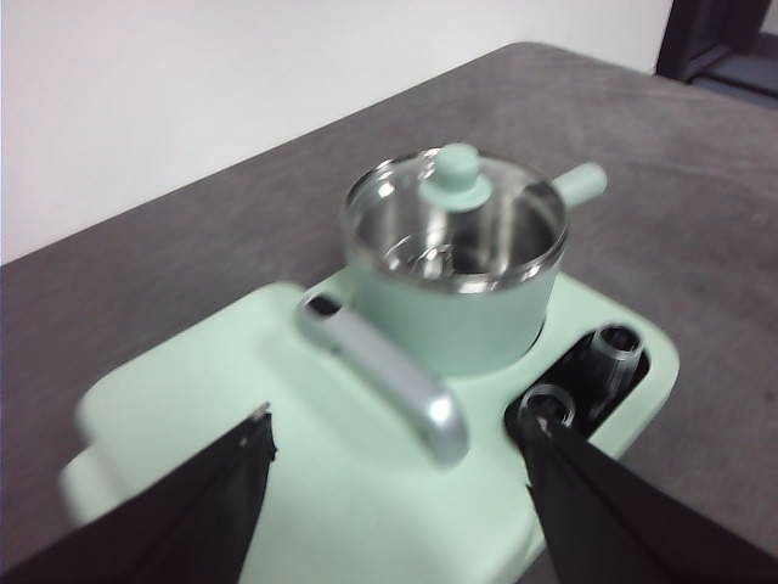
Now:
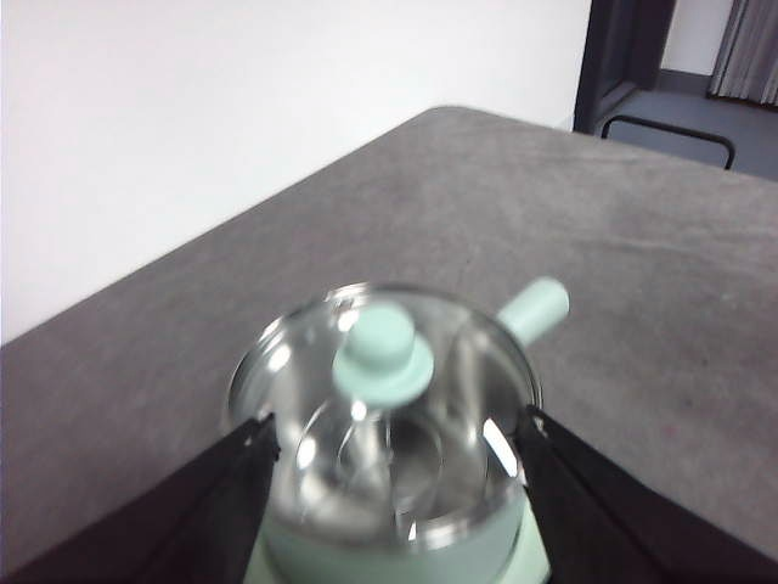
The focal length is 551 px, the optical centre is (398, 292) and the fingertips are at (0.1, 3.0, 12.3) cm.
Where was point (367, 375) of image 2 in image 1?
[442, 191]
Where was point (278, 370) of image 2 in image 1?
[383, 198]
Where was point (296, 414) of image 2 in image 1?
[389, 230]
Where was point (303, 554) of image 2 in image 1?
[386, 295]
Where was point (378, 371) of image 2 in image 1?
[451, 188]
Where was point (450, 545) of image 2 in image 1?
[483, 292]
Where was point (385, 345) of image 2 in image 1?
[458, 167]
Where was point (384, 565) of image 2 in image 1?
[438, 299]
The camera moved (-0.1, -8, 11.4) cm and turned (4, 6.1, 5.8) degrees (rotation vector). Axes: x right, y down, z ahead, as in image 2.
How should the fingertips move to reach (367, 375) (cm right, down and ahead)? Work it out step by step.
Same point in image 1: (442, 191)
Lens distortion: small
Without the rotation = (442, 191) rotated by (-4, -6.1, -5.8) degrees = (375, 230)
Shift in y = 230 - 375 = -145 px
Pixels from centre = 230 - 292 = -62 px
Depth = (focal length × move down - pixels from centre × move ahead) / shift = (551 × (-8) - (-62) × 11.4) / (-145) = (-4408 - (-706.8)) / (-145) = -3701.2 / (-145) = 25.5 cm
Right of the camera = (x - centre x) × depth / focal length = (367 - 398) × 25.5 / 551 = -1.4 cm
Down from the camera = (y - centre y) × depth / focal length = (375 - 292) × 25.5 / 551 = 3.8 cm
From the fingertips = (right, down, depth) - fingertips = (-1.4, 3.8, 25.5) - (0.1, 3.0, 12.3) = (-1.5, 0.8, 13.2) cm
Would closing now pinch that exact spot? no
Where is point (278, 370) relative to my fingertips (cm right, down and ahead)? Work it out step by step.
Same point in image 1: (383, 198)
Lens distortion: small
Without the rotation = (383, 198) rotated by (-4, -6.1, -5.8) degrees = (317, 241)
Shift in y = 241 - 370 = -129 px
Pixels from centre = 241 - 292 = -51 px
Depth = (focal length × move down - pixels from centre × move ahead) / shift = (551 × (-8) - (-51) × 11.4) / (-129) = (-4408 - (-581.4)) / (-129) = -3826.6 / (-129) = 29.7 cm
Right of the camera = (x - centre x) × depth / focal length = (278 - 398) × 29.7 / 551 = -6.5 cm
Down from the camera = (y - centre y) × depth / focal length = (370 - 292) × 29.7 / 551 = 4.2 cm
From the fingertips = (right, down, depth) - fingertips = (-6.5, 4.2, 29.7) - (0.1, 3.0, 12.3) = (-6.6, 1.2, 17.4) cm
Would closing now pinch that exact spot? no
